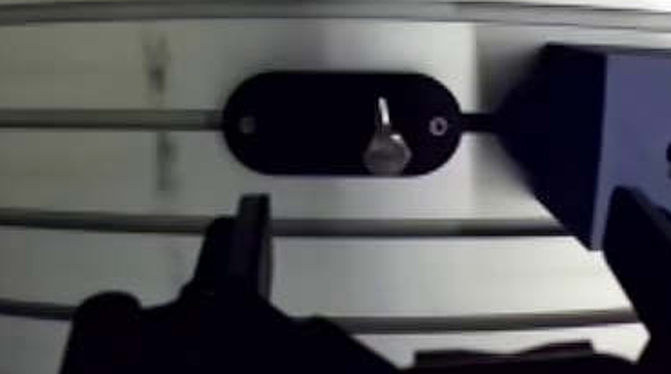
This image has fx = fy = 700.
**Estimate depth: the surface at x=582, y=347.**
roughly 34.1 cm

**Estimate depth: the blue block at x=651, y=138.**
roughly 24.1 cm

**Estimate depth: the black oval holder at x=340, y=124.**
roughly 29.5 cm

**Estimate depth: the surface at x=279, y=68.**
roughly 30.3 cm

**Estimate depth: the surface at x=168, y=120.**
roughly 31.4 cm

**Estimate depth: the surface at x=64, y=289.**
roughly 33.0 cm

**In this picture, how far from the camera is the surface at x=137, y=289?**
roughly 32.9 cm

